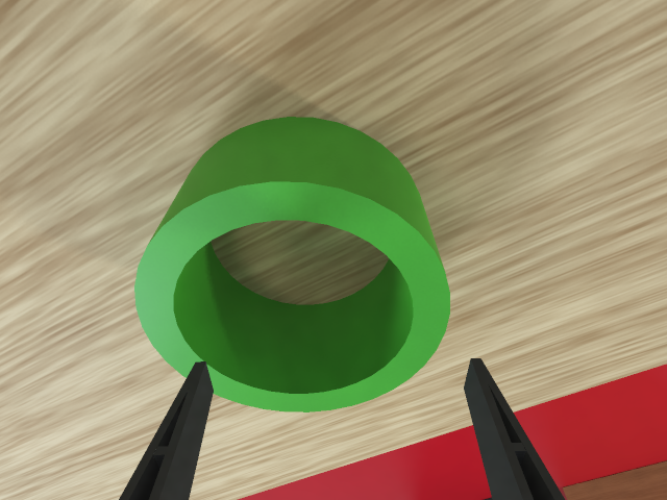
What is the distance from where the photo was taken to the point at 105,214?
0.175m

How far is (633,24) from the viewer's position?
0.136 meters

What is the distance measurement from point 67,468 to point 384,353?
252mm

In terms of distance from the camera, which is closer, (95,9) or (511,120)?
(95,9)

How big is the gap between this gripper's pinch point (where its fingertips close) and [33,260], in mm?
147

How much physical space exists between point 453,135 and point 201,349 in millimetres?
116

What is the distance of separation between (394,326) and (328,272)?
0.142ft

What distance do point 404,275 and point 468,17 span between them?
0.264ft

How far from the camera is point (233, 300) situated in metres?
0.186

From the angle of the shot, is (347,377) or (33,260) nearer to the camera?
(347,377)

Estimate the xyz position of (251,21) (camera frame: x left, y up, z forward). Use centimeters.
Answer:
(2.5, 6.9, 13.5)

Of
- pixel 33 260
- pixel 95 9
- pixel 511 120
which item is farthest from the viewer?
pixel 33 260

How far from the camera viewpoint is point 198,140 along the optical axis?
15.7 cm

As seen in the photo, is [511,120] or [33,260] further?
[33,260]

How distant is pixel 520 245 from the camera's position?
18.4cm

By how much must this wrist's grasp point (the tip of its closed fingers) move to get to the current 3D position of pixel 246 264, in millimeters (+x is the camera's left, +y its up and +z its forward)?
(38, 29, 65)

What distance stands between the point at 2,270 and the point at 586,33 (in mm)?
239

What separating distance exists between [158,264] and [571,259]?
6.42 inches

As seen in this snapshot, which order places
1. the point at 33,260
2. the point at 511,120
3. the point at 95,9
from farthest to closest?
the point at 33,260 > the point at 511,120 > the point at 95,9

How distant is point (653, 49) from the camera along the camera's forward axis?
0.459 feet

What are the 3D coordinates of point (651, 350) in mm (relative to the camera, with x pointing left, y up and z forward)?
(-159, -50, 223)

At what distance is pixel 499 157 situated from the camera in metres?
0.162

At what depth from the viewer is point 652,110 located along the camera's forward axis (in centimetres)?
15.2

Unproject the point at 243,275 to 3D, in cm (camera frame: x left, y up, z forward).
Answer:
(3.9, -1.1, 19.4)

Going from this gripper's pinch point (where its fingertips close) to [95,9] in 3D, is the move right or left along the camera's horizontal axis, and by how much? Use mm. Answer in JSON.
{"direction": "left", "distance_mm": 73}

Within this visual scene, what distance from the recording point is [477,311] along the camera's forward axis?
0.678ft
